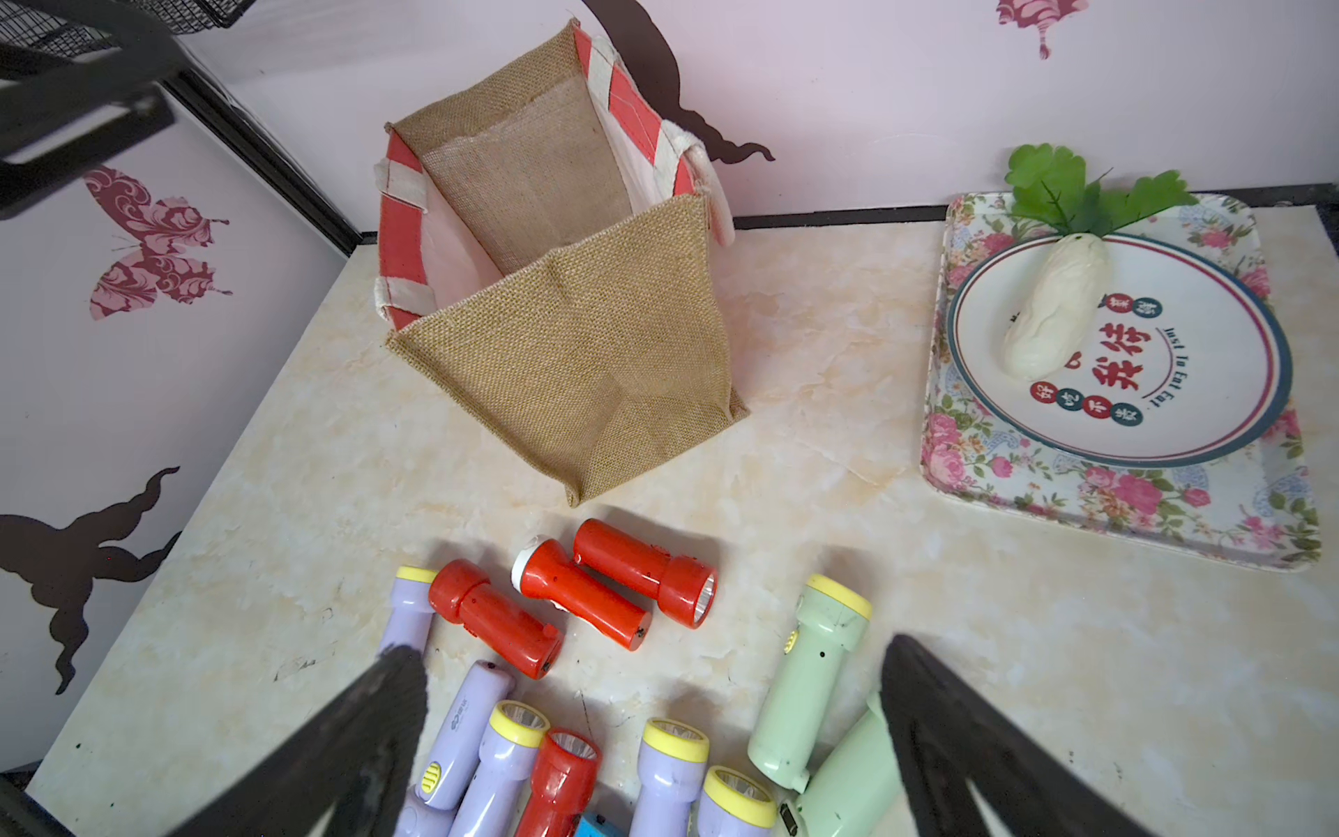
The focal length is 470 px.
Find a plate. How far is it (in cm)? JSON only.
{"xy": [1174, 385], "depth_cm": 35.1}
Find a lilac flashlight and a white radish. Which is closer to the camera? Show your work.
Lilac flashlight: at (671, 757), depth ~ 30.6 cm
White radish: at (1043, 338), depth ~ 35.4 cm
Depths: 30.6 < 35.4
Answer: lilac flashlight
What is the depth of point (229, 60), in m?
0.59
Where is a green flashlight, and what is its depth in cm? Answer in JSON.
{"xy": [834, 614], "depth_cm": 31.7}
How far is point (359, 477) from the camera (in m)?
0.55
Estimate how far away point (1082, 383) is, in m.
0.37
